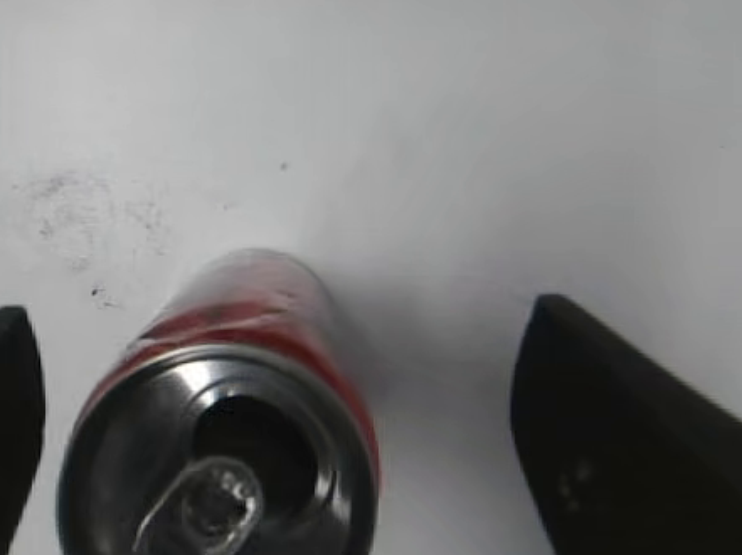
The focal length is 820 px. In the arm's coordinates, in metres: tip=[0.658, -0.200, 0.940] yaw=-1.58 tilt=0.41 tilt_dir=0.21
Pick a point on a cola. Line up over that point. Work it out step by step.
Cola: at (217, 461)
Going straight down, the gripper lands at: (291, 346)
Gap right in the image ≈ -0.011 m
Gap up in the image ≈ -0.017 m
Image right, in the arm's axes = (cos(yaw), sin(yaw)) = (cos(-1.58), sin(-1.58)) = (-0.009, -1.000)
Image up, in the arm's axes = (-sin(yaw), cos(yaw)) = (1.000, -0.009)
Move = gap right × image right + gap up × image up = -0.011 × (-0.009, -1.000) + (-0.017) × (1.000, -0.009) = (-0.017, 0.011) m
Goal = tip + move = (0.658, -0.200) + (-0.017, 0.011) = (0.641, -0.189) m
Distance to move = √((-0.017)² + 0.011²) = 0.02025 m
Already lined up (within 0.02 m)? 0.02025 ≥ 0.02, so no
